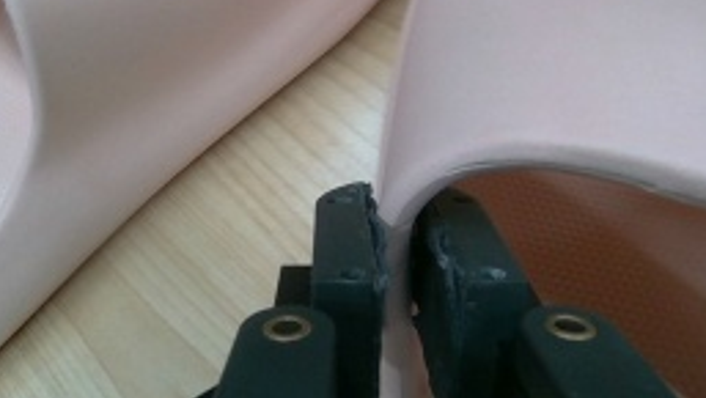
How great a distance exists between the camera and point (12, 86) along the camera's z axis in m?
0.177

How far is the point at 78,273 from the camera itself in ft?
0.586

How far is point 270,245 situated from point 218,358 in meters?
0.034

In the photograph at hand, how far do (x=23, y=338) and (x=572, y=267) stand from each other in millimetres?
155

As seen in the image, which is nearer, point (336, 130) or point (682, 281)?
point (682, 281)

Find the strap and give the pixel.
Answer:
(644, 50)

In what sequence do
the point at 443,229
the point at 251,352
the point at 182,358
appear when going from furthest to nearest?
the point at 182,358 → the point at 443,229 → the point at 251,352

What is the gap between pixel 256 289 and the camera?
0.166 m

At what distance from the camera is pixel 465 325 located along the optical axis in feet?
0.240

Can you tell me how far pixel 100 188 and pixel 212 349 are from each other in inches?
2.11

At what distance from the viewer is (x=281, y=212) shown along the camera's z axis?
0.174m

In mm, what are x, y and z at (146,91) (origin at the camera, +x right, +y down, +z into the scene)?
(-53, -28, 153)

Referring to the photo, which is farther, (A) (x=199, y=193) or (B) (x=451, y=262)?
(A) (x=199, y=193)

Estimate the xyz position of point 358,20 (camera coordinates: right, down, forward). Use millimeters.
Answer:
(2, -57, 191)

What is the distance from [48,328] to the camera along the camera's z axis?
0.174 metres

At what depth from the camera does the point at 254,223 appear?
174 millimetres

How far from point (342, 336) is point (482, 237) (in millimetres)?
24

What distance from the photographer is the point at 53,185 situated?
0.149 metres
